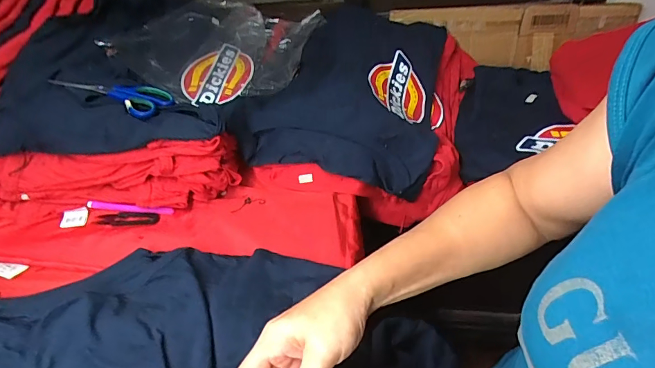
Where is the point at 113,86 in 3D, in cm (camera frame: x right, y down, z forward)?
(-34.8, -15.8, 63.8)

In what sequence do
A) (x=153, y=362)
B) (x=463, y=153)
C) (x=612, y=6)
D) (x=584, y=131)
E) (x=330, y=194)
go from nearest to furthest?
1. (x=584, y=131)
2. (x=153, y=362)
3. (x=330, y=194)
4. (x=463, y=153)
5. (x=612, y=6)

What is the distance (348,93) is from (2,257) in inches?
22.90

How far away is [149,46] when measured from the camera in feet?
2.498

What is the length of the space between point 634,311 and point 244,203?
1.595ft

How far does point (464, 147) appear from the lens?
2.452ft

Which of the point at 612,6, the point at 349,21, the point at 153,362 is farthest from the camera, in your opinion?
the point at 612,6

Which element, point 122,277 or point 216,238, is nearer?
point 122,277

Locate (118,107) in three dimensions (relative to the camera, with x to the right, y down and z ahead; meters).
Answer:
(-0.323, -0.118, 0.604)

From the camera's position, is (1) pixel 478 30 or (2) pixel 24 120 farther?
(1) pixel 478 30

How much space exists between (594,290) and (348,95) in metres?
0.557

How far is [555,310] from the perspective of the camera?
0.745ft

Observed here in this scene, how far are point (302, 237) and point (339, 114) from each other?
0.222 meters

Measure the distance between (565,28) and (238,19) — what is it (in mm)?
788

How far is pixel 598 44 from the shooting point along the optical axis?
962mm

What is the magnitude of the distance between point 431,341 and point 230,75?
57.6 cm

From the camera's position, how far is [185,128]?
561 millimetres

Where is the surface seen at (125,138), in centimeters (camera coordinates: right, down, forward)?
(-28.7, -6.4, 55.7)

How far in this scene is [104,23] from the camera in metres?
0.693

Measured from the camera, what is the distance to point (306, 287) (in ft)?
1.568

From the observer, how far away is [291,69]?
0.780 meters

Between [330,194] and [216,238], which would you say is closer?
[216,238]

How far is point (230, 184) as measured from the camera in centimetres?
60.4
